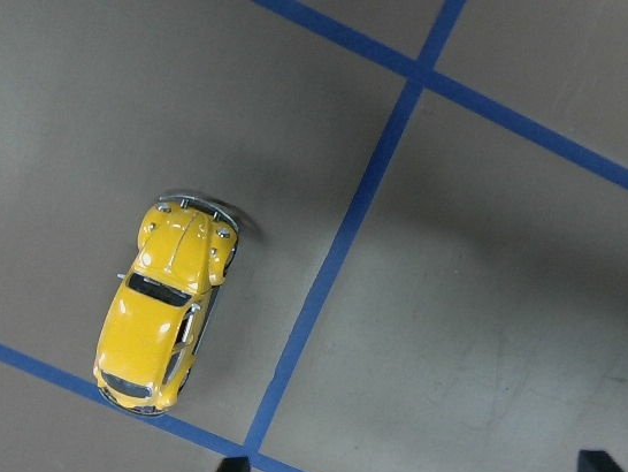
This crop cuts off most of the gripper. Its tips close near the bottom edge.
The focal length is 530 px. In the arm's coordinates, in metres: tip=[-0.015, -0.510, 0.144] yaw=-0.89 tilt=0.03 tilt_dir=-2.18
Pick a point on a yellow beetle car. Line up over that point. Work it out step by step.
Yellow beetle car: at (155, 321)
Spot straight below the gripper: (388, 341)
Gap right in the picture ≈ -0.117 m
Gap up in the picture ≈ 0.024 m
Picture right, in the arm's axes = (cos(yaw), sin(yaw)) = (cos(-0.89), sin(-0.89)) = (0.629, -0.777)
Picture up, in the arm's axes = (-sin(yaw), cos(yaw)) = (0.777, 0.629)
Move = gap right × picture right + gap up × picture up = -0.117 × (0.629, -0.777) + 0.024 × (0.777, 0.629) = (-0.055, 0.106) m
Target = tip + move = (-0.015, -0.510) + (-0.055, 0.106) = (-0.070, -0.404) m
Length of the move = √((-0.055)² + 0.106²) = 0.119 m
Lined up already (within 0.02 m)? 0.119 ≥ 0.02, so no
